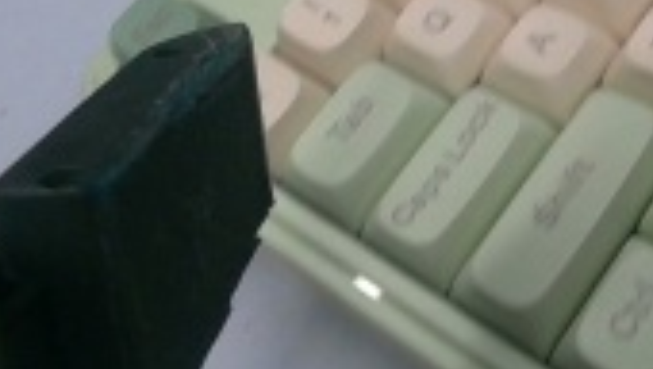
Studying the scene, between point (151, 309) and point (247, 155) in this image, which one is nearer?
point (151, 309)

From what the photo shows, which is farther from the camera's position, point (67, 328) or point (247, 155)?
point (247, 155)

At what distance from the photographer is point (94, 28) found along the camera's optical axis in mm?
234

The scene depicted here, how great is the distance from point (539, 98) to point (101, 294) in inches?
3.01

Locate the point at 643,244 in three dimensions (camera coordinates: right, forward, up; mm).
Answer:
(45, 113, -9)

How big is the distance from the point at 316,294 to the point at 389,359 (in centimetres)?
2.1

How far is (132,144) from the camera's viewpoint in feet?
0.27

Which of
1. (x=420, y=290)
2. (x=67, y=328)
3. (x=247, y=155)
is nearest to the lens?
(x=67, y=328)

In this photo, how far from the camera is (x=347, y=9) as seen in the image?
149mm

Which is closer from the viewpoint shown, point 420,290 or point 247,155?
point 247,155

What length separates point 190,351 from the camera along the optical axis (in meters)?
0.09

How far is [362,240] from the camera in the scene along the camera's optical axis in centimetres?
13.8

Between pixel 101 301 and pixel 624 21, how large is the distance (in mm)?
93

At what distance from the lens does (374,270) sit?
134mm

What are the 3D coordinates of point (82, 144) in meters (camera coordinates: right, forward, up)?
(-0.022, 0.084, 0.004)

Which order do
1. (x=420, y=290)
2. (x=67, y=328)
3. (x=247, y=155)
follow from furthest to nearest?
1. (x=420, y=290)
2. (x=247, y=155)
3. (x=67, y=328)

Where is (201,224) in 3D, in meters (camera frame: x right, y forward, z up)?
(-0.012, 0.093, -0.004)

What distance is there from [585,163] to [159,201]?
0.07 m

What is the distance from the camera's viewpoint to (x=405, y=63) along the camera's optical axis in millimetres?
145

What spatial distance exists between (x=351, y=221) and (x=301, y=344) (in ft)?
0.12

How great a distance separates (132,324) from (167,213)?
0.037 ft

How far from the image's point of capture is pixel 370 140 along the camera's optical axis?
138 mm

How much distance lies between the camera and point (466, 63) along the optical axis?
0.458 feet
